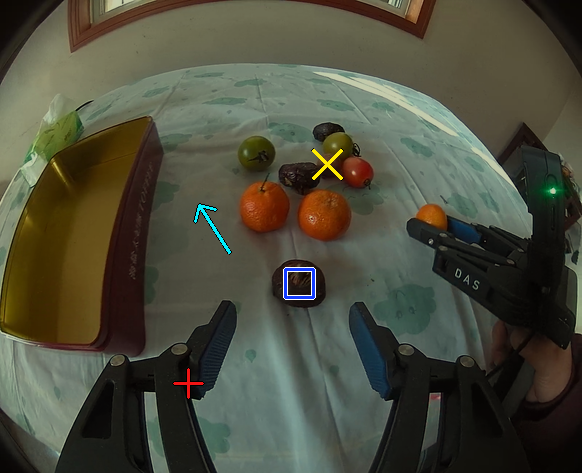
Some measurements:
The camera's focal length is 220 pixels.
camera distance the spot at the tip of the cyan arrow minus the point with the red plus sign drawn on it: 5 inches
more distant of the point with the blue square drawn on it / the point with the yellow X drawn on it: the point with the yellow X drawn on it
